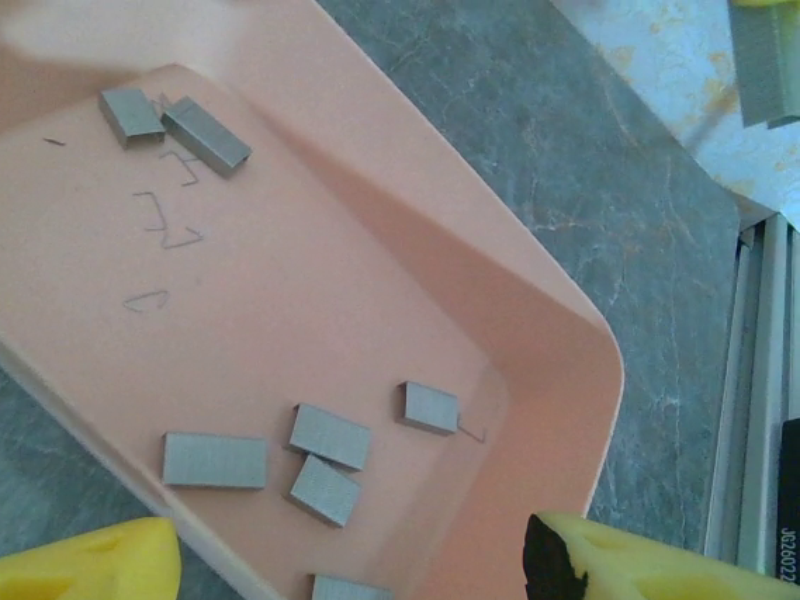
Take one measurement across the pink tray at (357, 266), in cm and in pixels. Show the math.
Physical span ≈ 13.0 cm
Edges: (103, 460), (426, 124)
Span in the image = √((426 − 103)² + (460 − 124)²) = 466 px
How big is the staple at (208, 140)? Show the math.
Physical span ≈ 2.7 cm
Edges: (169, 107), (238, 165)
Span in the image = √((238 − 169)² + (165 − 107)²) = 90 px
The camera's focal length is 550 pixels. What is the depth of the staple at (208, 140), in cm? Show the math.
Depth = focal length × physical span / span in the image = 550 × 2.7 / 90 = 16.5 cm
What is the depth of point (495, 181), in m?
0.254
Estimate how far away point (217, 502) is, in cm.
13.6
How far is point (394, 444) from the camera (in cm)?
16.8
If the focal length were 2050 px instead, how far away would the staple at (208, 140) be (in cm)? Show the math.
Depth = focal length × physical span / span in the image = 2050 × 2.7 / 90 = 61.5 cm
